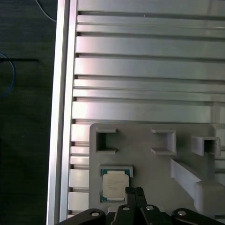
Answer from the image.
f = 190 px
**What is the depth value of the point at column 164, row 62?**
About 32.8 cm

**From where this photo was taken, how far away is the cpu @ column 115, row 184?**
About 30.1 cm

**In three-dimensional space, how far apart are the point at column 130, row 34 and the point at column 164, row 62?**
About 8.0 cm

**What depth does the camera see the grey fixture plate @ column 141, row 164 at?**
About 31.6 cm

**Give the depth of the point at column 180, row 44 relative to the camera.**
About 32.8 cm

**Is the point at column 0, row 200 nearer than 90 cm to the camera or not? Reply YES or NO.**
NO

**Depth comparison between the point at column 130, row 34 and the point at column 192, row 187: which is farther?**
The point at column 130, row 34

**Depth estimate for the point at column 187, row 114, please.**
About 32.0 cm

